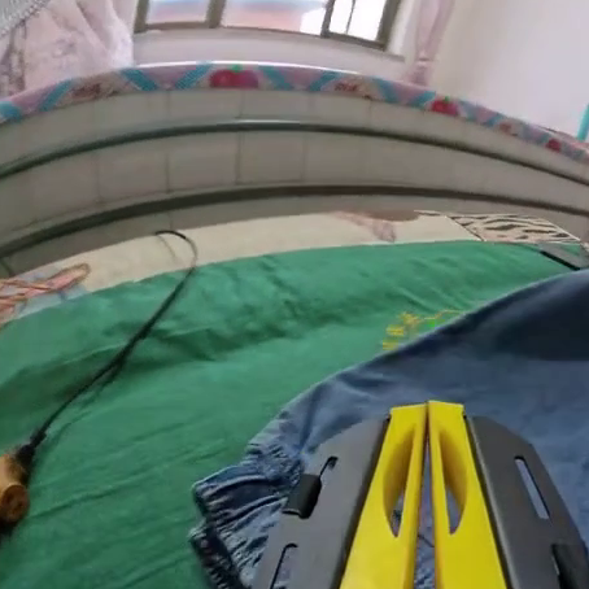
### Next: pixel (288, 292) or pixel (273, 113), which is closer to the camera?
pixel (288, 292)

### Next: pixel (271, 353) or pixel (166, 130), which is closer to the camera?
pixel (271, 353)

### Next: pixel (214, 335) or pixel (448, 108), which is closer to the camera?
pixel (214, 335)

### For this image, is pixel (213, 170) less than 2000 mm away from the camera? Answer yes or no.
yes

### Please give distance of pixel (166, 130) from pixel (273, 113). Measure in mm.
325

